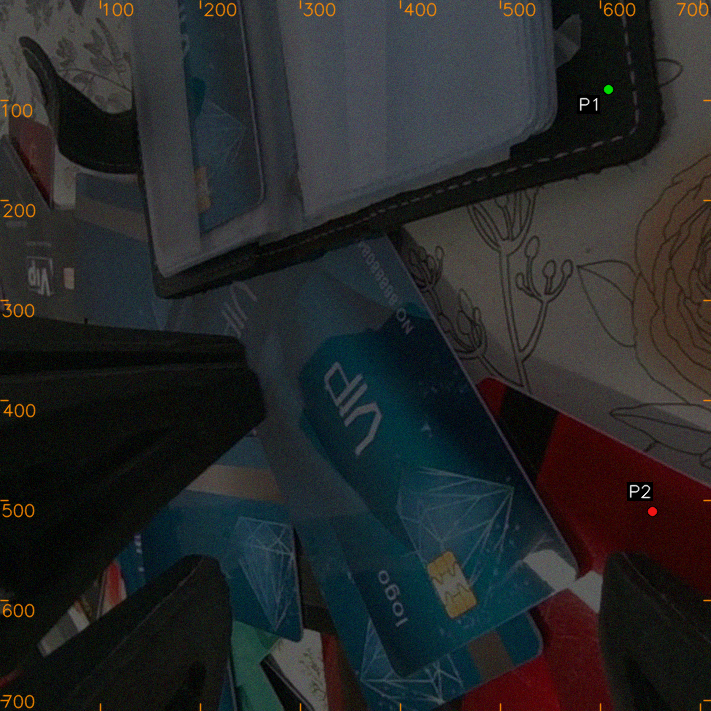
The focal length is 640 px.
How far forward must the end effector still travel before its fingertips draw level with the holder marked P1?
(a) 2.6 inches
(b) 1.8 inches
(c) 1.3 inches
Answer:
(c) 1.3 inches
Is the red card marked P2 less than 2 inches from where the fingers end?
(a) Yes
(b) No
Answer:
(a) Yes
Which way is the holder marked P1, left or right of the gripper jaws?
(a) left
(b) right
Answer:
(b) right
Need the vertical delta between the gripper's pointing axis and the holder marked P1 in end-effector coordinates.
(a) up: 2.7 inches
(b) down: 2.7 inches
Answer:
(a) up: 2.7 inches
